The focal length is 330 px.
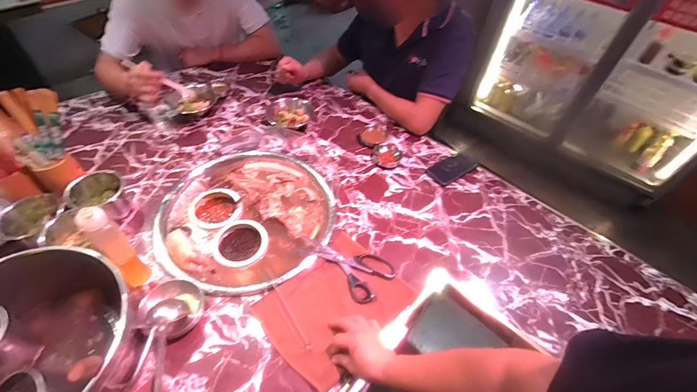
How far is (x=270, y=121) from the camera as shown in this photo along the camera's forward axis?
109.5 centimetres

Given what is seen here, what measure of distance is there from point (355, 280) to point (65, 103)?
1156 millimetres

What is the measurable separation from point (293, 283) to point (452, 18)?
0.886 meters

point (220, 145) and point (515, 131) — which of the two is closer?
point (220, 145)

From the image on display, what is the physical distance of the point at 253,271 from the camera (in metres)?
0.760

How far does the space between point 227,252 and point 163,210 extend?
0.210 metres

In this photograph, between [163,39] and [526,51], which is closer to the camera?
[163,39]

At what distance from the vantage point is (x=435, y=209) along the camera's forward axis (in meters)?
0.910

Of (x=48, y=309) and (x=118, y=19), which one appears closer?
(x=48, y=309)

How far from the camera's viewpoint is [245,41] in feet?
4.556

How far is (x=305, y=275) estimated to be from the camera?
0.746 m

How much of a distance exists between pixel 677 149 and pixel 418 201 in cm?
209.3

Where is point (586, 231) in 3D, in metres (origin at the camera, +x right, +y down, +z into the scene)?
(0.641, 0.096, 0.895)

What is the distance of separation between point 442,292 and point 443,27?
2.605 feet

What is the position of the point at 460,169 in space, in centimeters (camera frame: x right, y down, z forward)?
(35.2, -8.2, 104.6)

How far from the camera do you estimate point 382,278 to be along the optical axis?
0.754 meters

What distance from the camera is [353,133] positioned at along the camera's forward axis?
111.1 centimetres

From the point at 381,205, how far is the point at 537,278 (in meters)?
0.417

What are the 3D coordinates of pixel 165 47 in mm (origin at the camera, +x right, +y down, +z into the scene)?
(-708, -577, 1290)

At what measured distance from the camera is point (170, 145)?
1021 millimetres

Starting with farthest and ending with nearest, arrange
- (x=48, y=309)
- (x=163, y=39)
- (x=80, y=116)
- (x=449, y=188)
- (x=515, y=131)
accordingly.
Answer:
(x=515, y=131) > (x=163, y=39) > (x=80, y=116) > (x=449, y=188) > (x=48, y=309)

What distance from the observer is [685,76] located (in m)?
1.786

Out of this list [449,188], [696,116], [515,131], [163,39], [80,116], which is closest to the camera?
[449,188]
